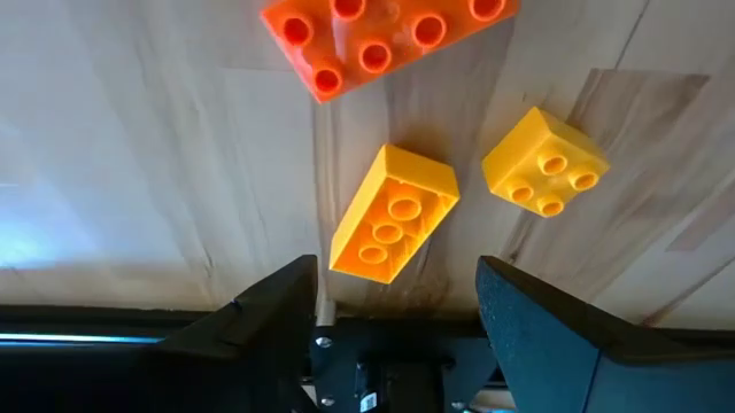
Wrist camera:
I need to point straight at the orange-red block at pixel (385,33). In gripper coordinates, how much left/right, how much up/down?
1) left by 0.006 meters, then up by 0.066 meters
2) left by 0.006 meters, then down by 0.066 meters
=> 1
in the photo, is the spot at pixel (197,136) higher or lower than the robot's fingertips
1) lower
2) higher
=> 2
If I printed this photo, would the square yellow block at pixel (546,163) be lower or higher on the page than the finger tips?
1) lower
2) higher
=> 2
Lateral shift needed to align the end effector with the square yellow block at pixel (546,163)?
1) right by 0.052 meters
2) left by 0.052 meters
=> 1
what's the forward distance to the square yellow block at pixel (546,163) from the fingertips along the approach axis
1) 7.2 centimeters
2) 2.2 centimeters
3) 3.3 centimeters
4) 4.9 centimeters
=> 3
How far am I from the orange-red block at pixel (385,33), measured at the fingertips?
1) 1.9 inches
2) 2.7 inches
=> 2
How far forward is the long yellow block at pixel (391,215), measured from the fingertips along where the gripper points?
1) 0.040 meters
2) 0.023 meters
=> 1
